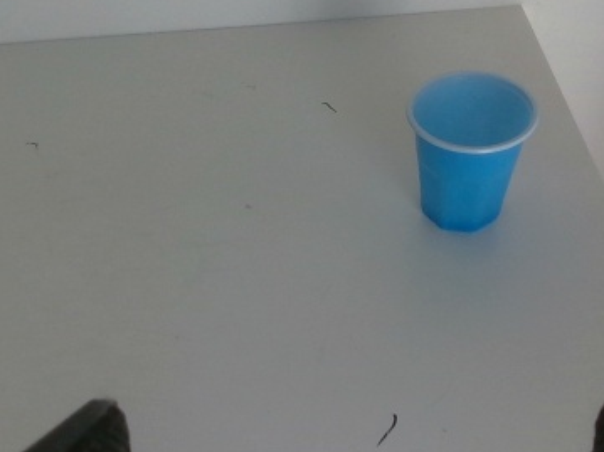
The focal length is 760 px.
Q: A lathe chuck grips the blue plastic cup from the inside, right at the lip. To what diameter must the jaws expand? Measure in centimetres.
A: 6.1 cm
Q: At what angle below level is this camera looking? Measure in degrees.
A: 46°
